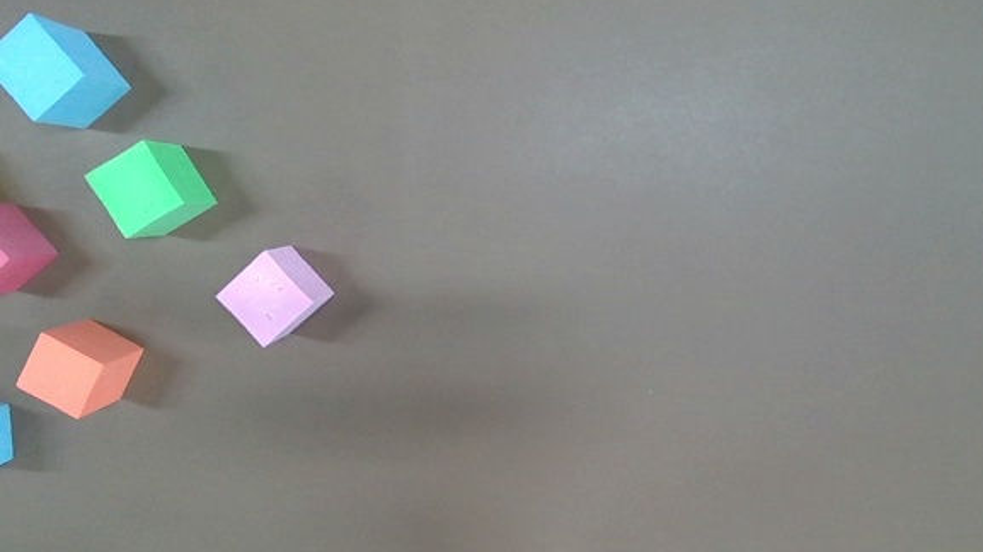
What's the minimum gripper opening that fits around the green block, in mm? Digits only. Answer: 79
